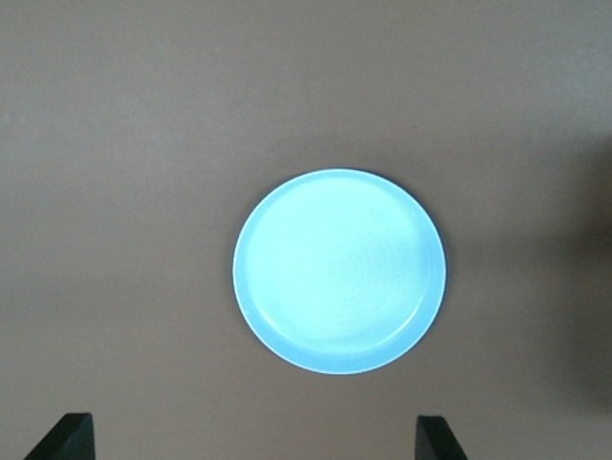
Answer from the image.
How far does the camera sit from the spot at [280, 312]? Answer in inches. 19.8 inches
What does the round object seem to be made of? Probably plastic
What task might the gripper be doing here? It may be about to pick up the plate or has just put it down, but a single photo doesn't make that certain.
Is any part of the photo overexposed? Yes, the middle of the round object is so bright that it looks washed out.
